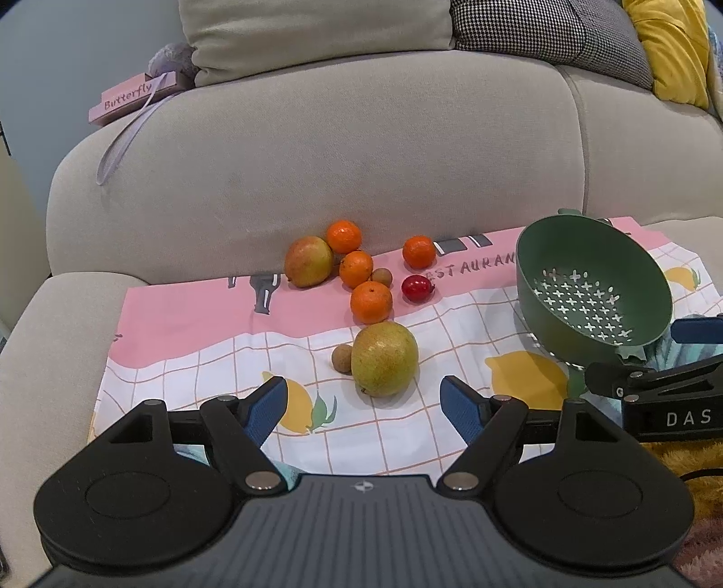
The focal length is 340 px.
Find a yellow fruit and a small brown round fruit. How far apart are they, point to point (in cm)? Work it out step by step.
Yellow fruit: pixel (533, 378), depth ≈ 30.0 cm
Small brown round fruit: pixel (342, 352), depth ≈ 32.3 cm
Gap in the image plane ≈ 19.0 cm
Depth gap = 32.3 − 30.0 = 2.3 cm
Total distance = √(gap in the image plane² + depth gap²) = √(19.0² + 2.3²) = 19.1 cm
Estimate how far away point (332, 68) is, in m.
0.375
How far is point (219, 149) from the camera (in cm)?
38.5
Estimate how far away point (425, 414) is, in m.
0.290
